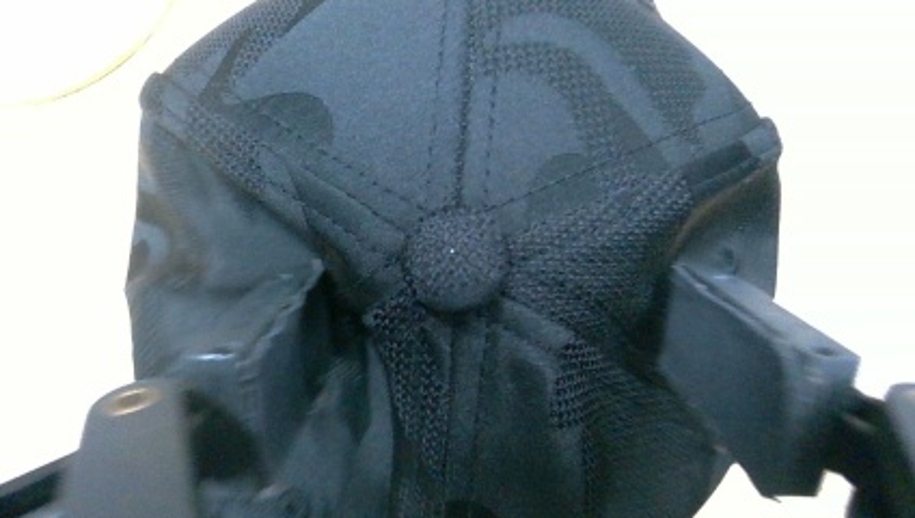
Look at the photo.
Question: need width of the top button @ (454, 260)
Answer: The top button @ (454, 260) measures 1.6 cm across.

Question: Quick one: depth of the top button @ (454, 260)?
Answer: Seen from the camera, the top button @ (454, 260) lies at a depth of 7.6 cm.

